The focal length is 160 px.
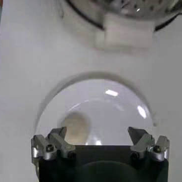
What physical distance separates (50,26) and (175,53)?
0.37 m

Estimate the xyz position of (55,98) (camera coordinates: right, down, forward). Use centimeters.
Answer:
(-8.9, 1.8, 40.0)

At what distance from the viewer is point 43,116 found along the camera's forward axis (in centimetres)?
39.5

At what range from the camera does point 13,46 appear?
0.42 metres

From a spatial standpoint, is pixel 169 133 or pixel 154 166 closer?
pixel 154 166

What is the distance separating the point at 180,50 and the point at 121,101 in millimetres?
248

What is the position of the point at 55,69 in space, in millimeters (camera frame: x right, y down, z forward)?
(-94, -57, 428)

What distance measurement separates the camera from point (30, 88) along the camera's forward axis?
416 millimetres

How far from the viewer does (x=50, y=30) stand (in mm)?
434

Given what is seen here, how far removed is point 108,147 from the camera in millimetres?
159

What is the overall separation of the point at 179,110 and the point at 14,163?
0.47 meters

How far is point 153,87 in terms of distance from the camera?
0.47 m

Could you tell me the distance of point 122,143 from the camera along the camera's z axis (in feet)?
1.44

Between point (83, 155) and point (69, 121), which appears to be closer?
point (83, 155)

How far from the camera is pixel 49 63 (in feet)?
1.40

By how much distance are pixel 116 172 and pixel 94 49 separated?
1.203ft

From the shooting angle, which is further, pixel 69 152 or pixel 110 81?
pixel 110 81
